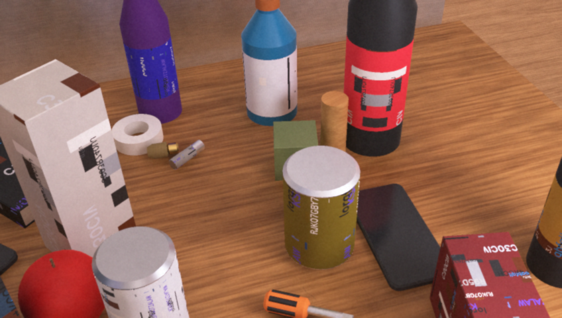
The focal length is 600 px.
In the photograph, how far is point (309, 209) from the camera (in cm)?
56.3

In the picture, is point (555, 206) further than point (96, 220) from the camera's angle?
No

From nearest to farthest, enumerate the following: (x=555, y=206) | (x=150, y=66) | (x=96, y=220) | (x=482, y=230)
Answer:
(x=555, y=206) → (x=96, y=220) → (x=482, y=230) → (x=150, y=66)

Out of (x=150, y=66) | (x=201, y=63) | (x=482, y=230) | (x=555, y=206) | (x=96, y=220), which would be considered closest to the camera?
(x=555, y=206)

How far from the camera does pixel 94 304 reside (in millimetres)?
543

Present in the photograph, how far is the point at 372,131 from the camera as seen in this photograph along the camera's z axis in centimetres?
73.2

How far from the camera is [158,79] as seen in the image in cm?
77.8

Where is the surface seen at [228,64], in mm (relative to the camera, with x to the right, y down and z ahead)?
(-81, -146, 935)

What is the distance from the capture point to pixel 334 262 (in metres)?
0.61

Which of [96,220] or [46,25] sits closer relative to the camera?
[96,220]

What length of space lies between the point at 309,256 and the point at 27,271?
0.868 feet

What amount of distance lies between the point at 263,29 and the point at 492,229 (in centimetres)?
35.1

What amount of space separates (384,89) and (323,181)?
184 mm

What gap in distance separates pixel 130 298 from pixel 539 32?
8.168 ft

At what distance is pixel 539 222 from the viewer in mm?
587

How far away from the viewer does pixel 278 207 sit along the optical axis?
27.29 inches

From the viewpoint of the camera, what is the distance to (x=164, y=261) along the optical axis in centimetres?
47.6

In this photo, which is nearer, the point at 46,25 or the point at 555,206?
the point at 555,206

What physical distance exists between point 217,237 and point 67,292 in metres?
0.18

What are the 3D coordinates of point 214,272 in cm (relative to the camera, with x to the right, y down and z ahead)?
(-6.8, 11.7, 62.2)

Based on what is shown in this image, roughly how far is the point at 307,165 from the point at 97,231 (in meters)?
0.22

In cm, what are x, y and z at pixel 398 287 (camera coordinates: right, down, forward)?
(11.5, 12.6, 59.4)

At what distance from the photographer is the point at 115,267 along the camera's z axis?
0.47 m
